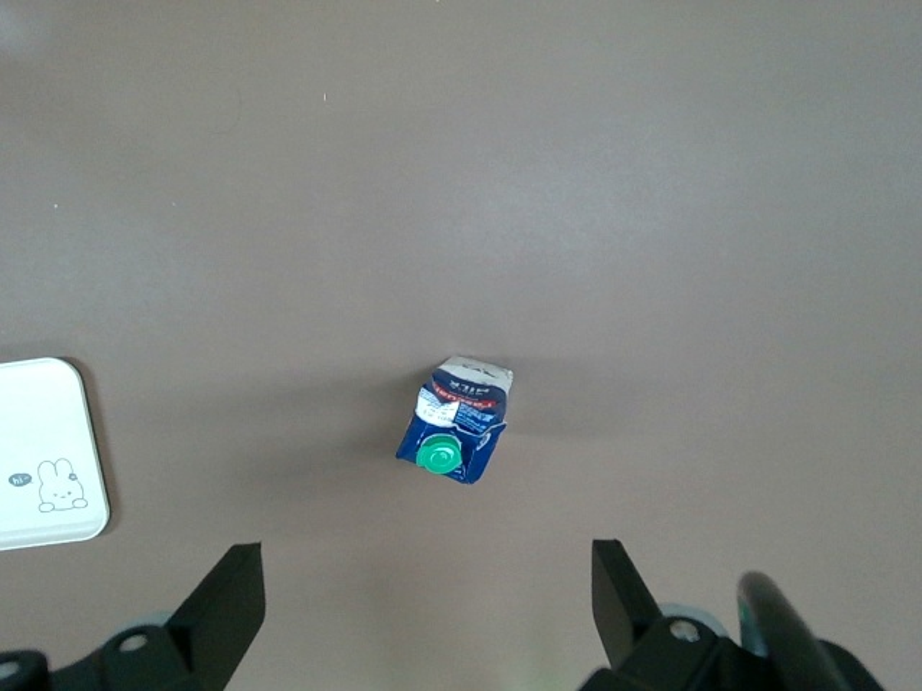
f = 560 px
### Fingertips to the green cap, what's the distance? Use cm. A rough figure will do. Use a full sentence.
From the end effector fingertips to the green cap it is 27 centimetres.

